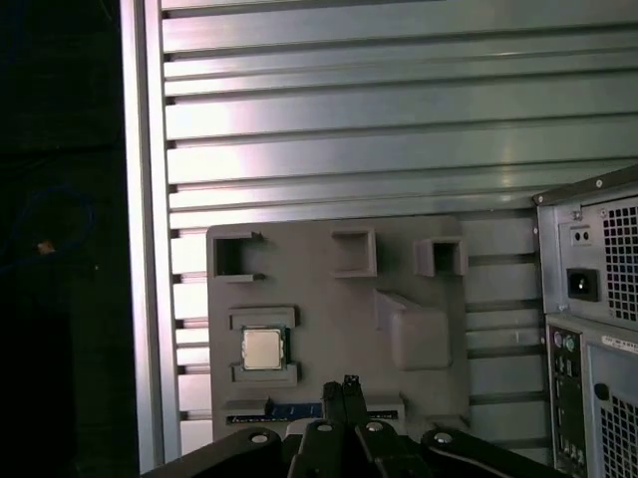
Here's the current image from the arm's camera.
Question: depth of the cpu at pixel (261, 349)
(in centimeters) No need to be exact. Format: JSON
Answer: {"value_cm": 32}

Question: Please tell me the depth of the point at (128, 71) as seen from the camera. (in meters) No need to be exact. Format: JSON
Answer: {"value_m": 0.35}

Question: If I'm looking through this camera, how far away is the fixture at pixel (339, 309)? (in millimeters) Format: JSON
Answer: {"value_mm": 337}

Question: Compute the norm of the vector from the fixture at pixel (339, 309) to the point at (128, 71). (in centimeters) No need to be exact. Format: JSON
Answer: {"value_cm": 29}

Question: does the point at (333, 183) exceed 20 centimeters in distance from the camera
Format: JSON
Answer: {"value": true}

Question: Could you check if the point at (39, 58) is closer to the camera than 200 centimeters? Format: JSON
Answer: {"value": true}

